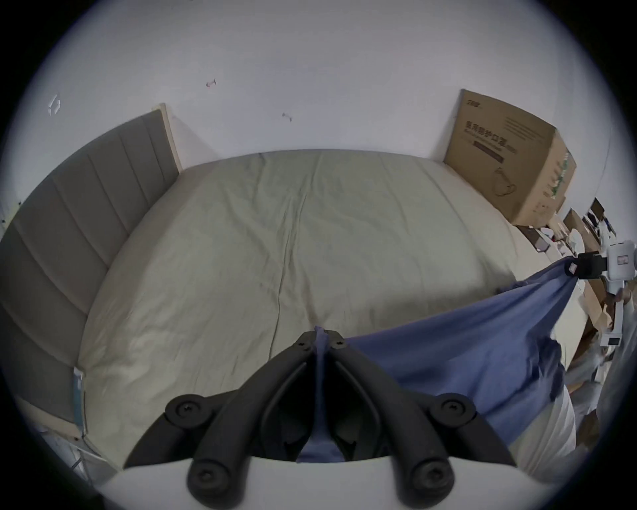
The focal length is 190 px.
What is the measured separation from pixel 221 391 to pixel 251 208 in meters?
0.423

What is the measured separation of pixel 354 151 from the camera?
811 mm

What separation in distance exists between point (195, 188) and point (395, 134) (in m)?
0.960

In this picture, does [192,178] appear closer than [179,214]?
No

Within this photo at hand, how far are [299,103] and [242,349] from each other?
0.912 metres

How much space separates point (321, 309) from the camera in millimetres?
292

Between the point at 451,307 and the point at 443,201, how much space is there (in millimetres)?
421

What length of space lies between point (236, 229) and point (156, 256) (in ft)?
0.746

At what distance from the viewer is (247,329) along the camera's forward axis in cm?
26.6

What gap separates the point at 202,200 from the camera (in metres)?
0.510

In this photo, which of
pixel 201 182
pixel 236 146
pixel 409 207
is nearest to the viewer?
pixel 409 207

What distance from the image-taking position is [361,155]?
2.539 feet

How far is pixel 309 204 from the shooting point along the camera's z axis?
0.484m

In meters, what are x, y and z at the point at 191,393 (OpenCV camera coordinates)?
(-0.188, 0.203, 0.187)

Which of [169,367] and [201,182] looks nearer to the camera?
[169,367]

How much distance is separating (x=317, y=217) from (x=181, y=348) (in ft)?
1.285

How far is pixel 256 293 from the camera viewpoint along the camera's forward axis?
308 millimetres

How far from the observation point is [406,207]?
1.621 feet

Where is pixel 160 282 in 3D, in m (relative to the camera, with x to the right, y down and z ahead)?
(-0.342, 0.057, 0.310)

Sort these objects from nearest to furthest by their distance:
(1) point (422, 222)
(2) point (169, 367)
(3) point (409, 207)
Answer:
(2) point (169, 367)
(1) point (422, 222)
(3) point (409, 207)

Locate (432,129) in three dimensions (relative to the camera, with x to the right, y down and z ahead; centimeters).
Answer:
(62.8, -69.9, 76.2)

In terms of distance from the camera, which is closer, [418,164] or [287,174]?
[287,174]

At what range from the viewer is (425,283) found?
326 mm
